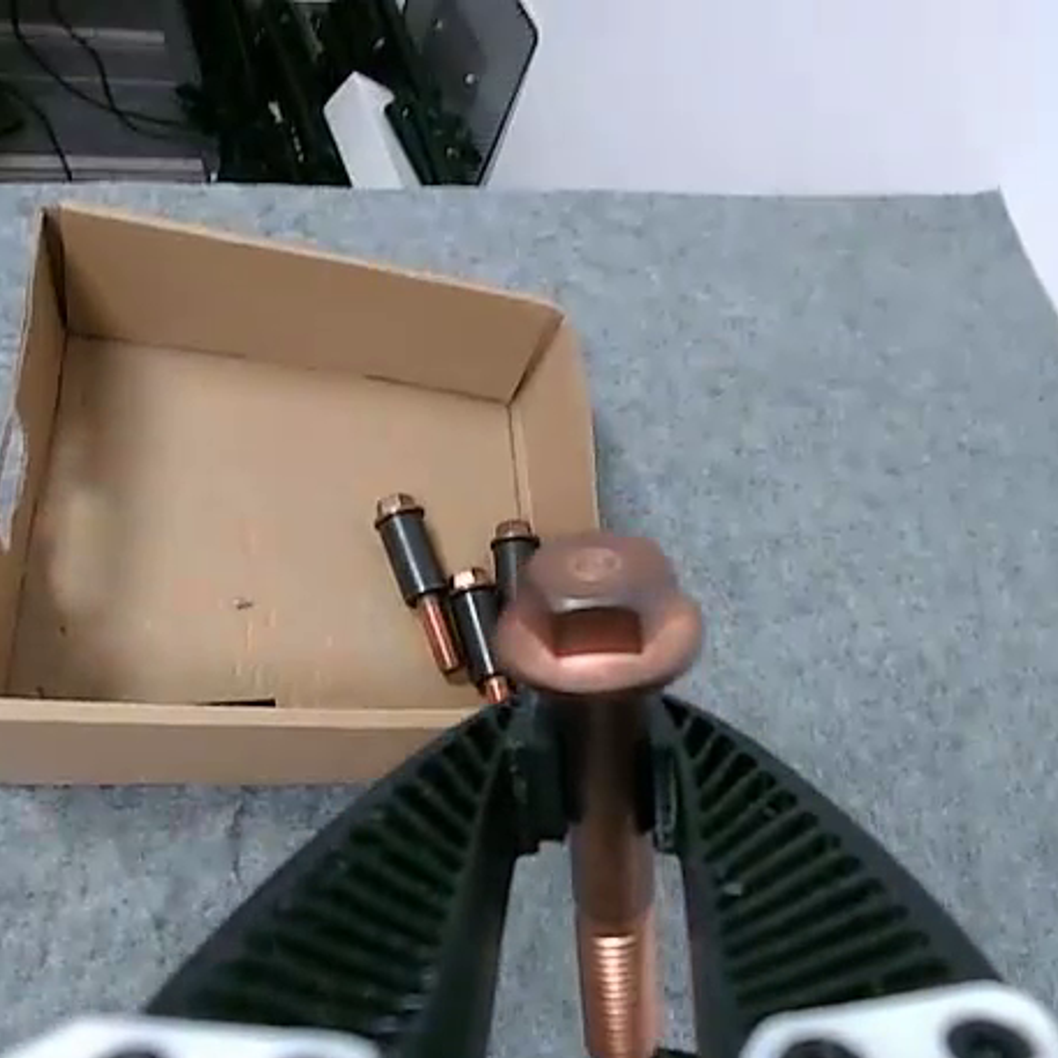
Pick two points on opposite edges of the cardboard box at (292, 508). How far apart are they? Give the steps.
Physical span ≈ 21.2 cm
Opposite edges: (240, 781), (340, 261)
Span in the image = √((340 − 240)² + (781 − 261)²) = 530 px
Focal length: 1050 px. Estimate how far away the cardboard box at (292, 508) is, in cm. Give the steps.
Distance from the camera = focal length × physical span / span in the image = 1050 × 21.2 / 530 = 42.0 cm
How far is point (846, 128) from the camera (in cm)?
72.8
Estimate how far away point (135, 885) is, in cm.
35.0
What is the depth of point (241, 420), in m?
0.461
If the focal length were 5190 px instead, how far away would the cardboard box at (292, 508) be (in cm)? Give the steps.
Distance from the camera = focal length × physical span / span in the image = 5190 × 21.2 / 530 = 207.6 cm
